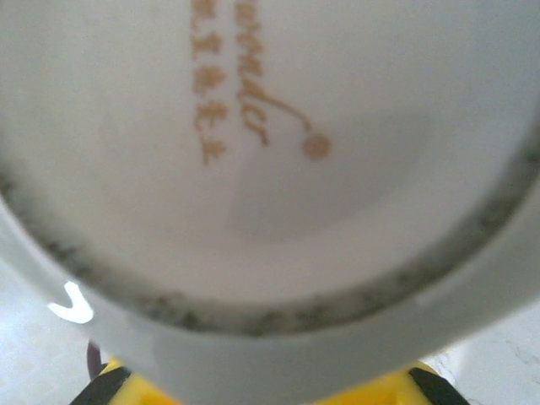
The range from the camera to the point at [40, 327] is 0.601 m.
Looking through the camera, the point at [19, 292] is about 0.590 m away.
The distance between the lens and the point at [524, 317] is 0.364 m.
From the viewpoint, the point at [45, 385] is farther than the point at [136, 374] by approximately 0.544 m.
In the real scene, the point at [524, 317] and the point at [46, 332] are separated by 0.741 m, point to point.
Relative to the camera, the point at [61, 359] sits at a depth of 0.612 m.
The actual distance between the point at [19, 292] and the point at [136, 374] is close to 0.689 m.
Along the camera's viewing axis, the point at [46, 332] is 0.604 m out.
